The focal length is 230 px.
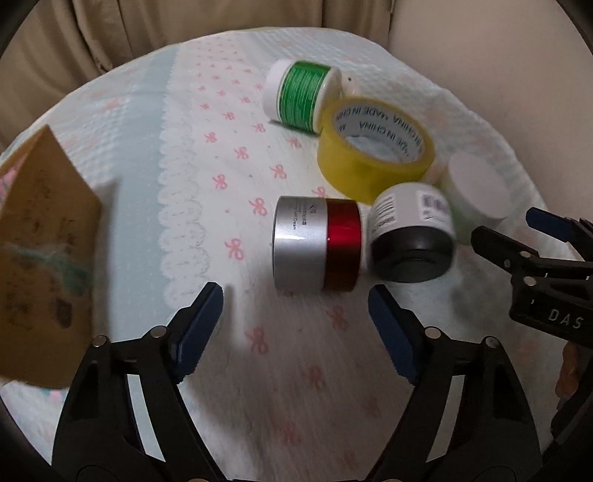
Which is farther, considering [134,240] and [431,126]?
[431,126]

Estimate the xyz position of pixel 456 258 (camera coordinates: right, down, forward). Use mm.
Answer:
(121, 22, 139)

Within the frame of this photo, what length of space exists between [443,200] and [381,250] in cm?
5.1

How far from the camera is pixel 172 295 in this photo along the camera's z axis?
124 mm

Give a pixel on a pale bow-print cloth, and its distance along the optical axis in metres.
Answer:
(222, 156), 0.183 metres

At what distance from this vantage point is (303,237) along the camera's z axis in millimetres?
103

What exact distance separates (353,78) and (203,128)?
0.742 ft

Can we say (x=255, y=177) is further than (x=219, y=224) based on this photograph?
Yes

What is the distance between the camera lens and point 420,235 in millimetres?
104

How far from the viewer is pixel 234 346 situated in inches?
4.41

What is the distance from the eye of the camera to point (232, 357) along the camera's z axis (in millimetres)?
108

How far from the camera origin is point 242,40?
1.221 ft

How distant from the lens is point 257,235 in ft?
0.48

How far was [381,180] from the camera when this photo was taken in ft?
0.48

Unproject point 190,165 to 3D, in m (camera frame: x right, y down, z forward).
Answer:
(-0.091, -0.055, 0.177)

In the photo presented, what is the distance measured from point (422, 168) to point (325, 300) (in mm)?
113

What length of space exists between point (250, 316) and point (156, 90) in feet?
1.16

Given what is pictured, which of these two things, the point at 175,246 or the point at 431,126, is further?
the point at 431,126
